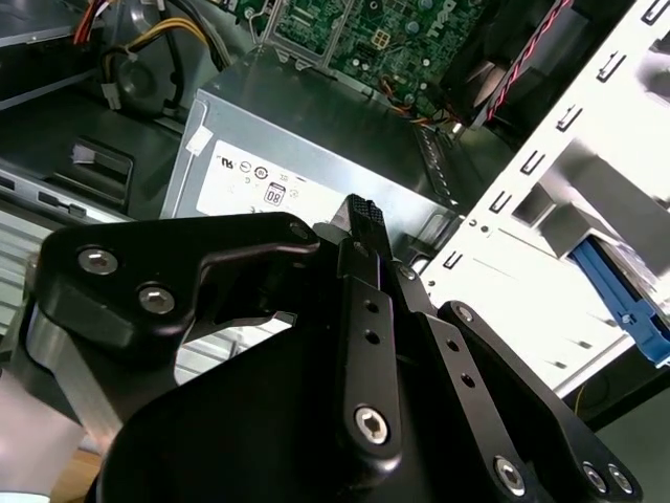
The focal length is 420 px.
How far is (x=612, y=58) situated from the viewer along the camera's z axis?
0.155m

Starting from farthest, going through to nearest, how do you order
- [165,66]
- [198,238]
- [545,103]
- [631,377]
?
1. [631,377]
2. [165,66]
3. [545,103]
4. [198,238]

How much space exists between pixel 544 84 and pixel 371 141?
9.3 cm

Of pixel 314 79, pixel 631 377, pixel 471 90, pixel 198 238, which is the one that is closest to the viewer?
pixel 198 238

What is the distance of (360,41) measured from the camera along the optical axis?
0.292 meters

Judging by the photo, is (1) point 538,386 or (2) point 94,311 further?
(1) point 538,386

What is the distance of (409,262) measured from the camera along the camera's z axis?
21.6 centimetres

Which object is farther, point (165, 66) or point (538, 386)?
point (165, 66)

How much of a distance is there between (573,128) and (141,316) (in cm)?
17.7

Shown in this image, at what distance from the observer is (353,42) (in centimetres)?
29.4

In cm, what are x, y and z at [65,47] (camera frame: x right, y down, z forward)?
(-17.5, -13.2, 26.7)

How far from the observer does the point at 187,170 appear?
0.207 meters

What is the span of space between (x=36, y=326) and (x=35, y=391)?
16 millimetres

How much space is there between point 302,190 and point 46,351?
5.89 inches

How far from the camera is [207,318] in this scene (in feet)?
0.312

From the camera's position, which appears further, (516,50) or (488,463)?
(516,50)

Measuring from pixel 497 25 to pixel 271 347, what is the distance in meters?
0.206

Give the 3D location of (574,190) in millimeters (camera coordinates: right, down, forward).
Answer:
(213, -52, 364)

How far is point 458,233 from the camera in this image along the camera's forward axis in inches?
7.94

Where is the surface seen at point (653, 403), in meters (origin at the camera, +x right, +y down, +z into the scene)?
(1.297, 0.626, 1.660)

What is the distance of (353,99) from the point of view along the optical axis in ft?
0.965

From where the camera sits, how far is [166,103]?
1.108ft

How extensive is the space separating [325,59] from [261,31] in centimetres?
5.9
